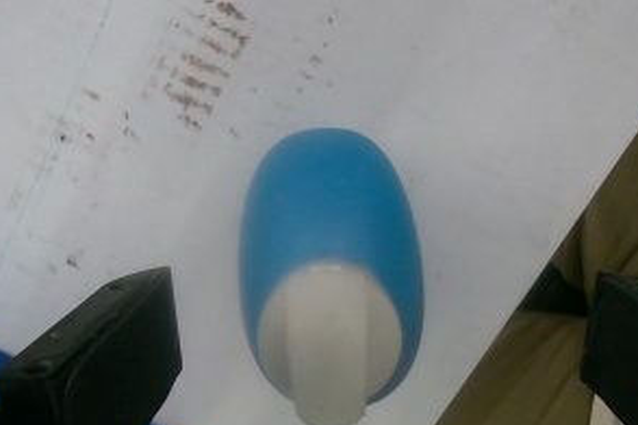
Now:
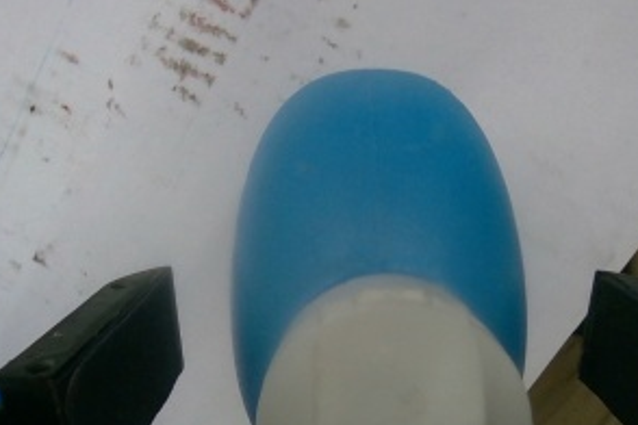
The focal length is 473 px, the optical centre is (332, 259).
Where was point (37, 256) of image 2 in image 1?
[70, 260]
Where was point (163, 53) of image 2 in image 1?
[169, 88]
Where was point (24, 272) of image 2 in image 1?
[60, 273]
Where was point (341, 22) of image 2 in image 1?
[315, 58]
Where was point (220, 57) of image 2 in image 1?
[216, 90]
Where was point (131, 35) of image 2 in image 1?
[142, 75]
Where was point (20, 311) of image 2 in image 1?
[57, 306]
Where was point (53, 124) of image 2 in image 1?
[80, 150]
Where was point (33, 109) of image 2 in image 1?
[63, 138]
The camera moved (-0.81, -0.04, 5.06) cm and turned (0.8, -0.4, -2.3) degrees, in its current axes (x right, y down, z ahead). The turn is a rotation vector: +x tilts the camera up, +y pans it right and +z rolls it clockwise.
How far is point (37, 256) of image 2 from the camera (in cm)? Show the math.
Same point in image 1: (70, 260)
Lens distortion: small
With the camera's turn undone = (70, 260) rotated by (-0.8, 0.4, 2.3) degrees = (74, 256)
Parallax in x = 74 - 37 = 37 px
Pixels from centre = 74 - 332 = -258 px
Depth = (focal length * move right - pixels from centre * move ahead) / parallax = (473 * (-0.81) - (-258) * 5.06) / 37 = (-383.13 - (-1305.48)) / 37 = 922.35 / 37 = 24.9 cm
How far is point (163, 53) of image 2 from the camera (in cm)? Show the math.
Same point in image 1: (169, 88)
Lens distortion: small
With the camera's turn undone = (169, 88) rotated by (-0.8, 0.4, 2.3) degrees = (180, 90)
Parallax in y = 90 - 53 = 37 px
Pixels from centre = 90 - 259 = -169 px
Depth = (focal length * move down - pixels from centre * move ahead) / parallax = (473 * (-0.04) - (-169) * 5.06) / 37 = (-18.92 - (-855.14)) / 37 = 836.22 / 37 = 22.6 cm
